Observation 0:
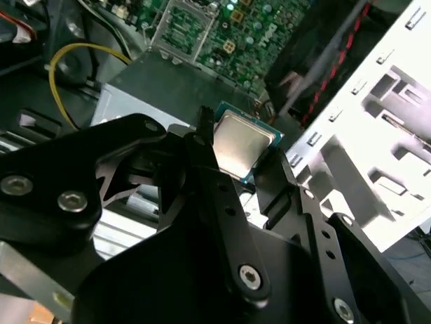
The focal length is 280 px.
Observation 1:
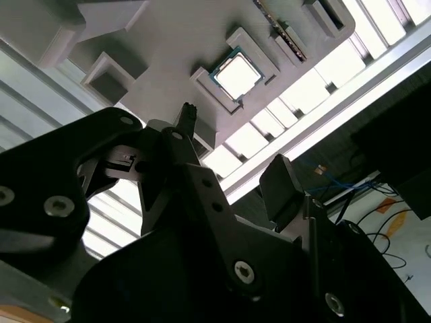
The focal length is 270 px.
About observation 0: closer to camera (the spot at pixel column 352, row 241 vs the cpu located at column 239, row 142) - The spot at pixel column 352, row 241
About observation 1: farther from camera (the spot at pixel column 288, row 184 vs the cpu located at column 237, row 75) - The cpu located at column 237, row 75
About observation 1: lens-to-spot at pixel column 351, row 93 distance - 27 centimetres
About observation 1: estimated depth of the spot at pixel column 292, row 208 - 13 centimetres
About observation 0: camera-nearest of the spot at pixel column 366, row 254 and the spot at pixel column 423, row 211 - The spot at pixel column 366, row 254
